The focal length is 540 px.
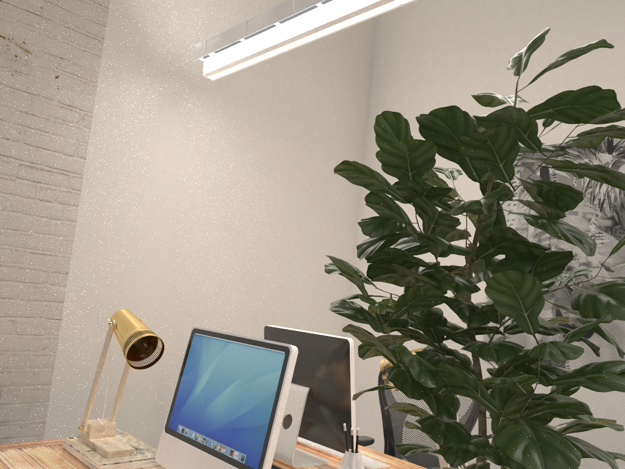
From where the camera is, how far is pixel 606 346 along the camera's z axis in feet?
8.56

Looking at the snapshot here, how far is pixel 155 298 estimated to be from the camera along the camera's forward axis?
9.33 feet

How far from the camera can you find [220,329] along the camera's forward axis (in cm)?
313

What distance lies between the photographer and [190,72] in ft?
9.84

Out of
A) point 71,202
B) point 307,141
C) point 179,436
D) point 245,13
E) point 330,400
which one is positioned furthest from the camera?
point 307,141

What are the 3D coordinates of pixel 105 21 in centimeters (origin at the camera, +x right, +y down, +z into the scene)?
(-102, -109, 267)

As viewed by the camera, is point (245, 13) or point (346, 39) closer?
point (245, 13)

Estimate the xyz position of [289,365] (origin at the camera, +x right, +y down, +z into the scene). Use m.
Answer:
(-0.06, 0.31, 1.37)

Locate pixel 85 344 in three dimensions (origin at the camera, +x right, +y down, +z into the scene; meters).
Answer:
(-1.09, 0.49, 2.59)

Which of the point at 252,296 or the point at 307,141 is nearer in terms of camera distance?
the point at 252,296

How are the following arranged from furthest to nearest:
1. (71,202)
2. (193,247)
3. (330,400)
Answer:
(193,247) → (71,202) → (330,400)

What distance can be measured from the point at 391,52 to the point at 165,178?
203 centimetres

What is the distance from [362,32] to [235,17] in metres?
1.17

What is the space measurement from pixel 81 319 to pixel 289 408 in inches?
46.1

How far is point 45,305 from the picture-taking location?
247cm

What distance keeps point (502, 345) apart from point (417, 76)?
3.36 meters

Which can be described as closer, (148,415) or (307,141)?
(148,415)

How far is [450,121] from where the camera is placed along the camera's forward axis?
0.76 m

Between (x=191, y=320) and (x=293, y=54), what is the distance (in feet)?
5.99

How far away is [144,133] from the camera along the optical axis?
2.81m

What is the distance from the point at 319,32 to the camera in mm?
2134

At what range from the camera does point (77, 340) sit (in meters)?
2.56

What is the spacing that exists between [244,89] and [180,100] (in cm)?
46
